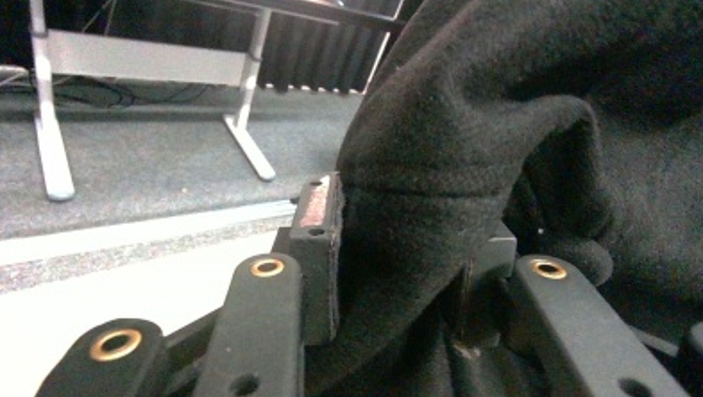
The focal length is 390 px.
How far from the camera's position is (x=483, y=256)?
3.10 inches

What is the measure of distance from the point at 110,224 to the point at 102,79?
0.96 meters

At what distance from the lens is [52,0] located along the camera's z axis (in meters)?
1.41

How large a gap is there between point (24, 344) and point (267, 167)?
130.5 cm

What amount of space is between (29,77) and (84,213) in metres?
0.83

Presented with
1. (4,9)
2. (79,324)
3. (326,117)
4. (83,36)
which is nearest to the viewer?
(79,324)

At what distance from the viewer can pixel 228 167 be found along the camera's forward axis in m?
1.61

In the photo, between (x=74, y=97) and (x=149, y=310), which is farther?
(x=74, y=97)

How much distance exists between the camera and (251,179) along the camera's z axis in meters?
1.59

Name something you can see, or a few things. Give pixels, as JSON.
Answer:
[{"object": "hat", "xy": [507, 115]}]

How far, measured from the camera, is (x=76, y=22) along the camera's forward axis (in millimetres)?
1484

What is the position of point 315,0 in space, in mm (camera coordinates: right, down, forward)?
(-98, -543, 1057)

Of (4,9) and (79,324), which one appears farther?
(4,9)

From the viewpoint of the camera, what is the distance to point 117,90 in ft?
5.80

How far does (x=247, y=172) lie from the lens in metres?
1.62

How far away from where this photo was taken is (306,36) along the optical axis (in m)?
2.16

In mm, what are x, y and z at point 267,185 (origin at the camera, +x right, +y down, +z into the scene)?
(-347, -56, 1602)

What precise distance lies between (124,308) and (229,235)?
84.4cm
